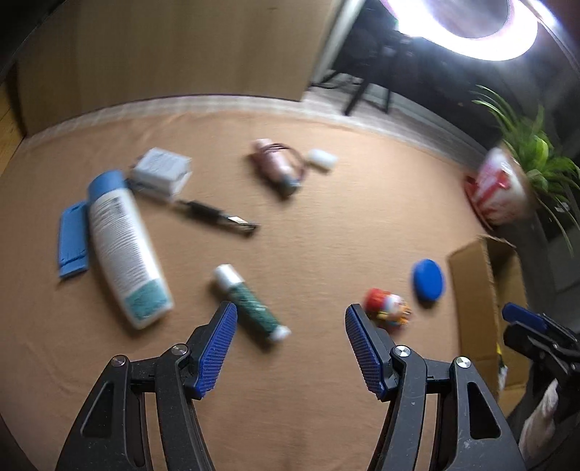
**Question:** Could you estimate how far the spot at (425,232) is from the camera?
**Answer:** about 11 in

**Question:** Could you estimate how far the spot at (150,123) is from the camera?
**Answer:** about 9 in

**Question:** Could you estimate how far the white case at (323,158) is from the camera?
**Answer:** about 10 in

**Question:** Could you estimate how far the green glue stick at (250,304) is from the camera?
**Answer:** about 7 in

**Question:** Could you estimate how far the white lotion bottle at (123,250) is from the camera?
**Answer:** about 6 in

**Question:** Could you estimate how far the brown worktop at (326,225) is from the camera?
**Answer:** about 9 in

